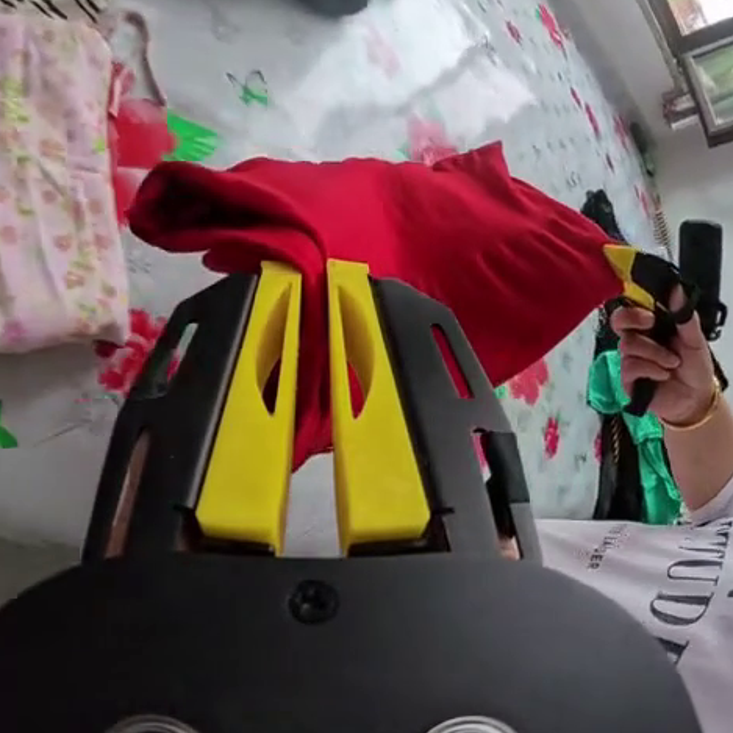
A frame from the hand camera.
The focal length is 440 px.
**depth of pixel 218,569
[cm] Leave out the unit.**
5.5

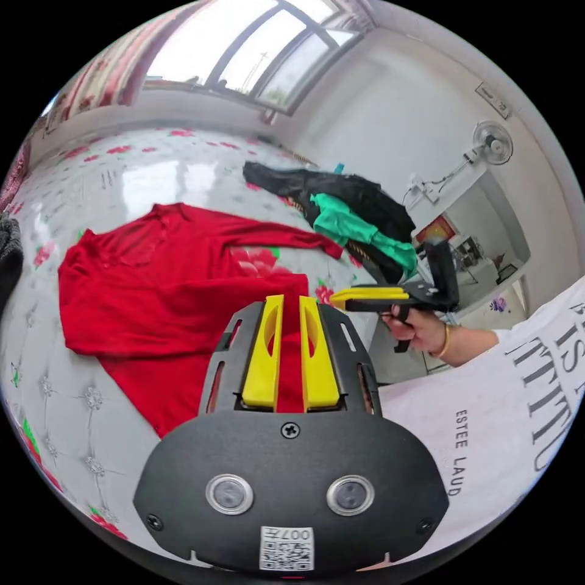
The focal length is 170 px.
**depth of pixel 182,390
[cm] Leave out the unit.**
16.6

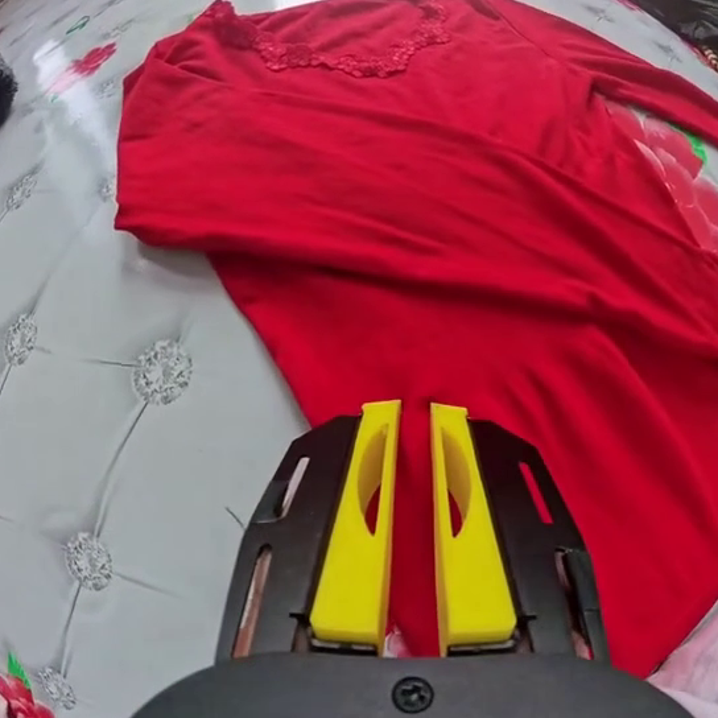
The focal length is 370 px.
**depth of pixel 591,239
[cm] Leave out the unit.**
17.3

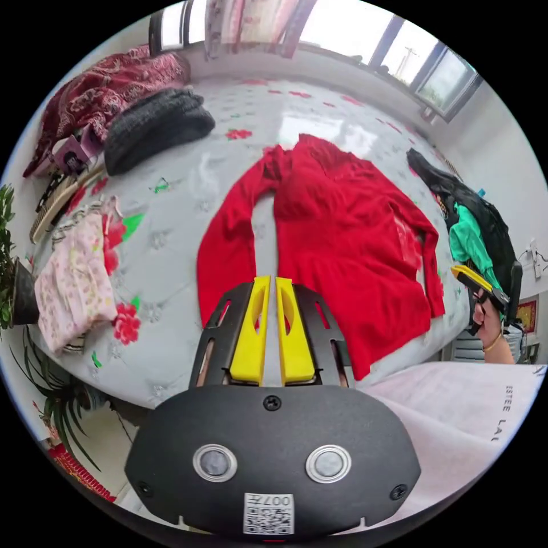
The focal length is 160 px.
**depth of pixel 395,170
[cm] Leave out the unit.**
39.7

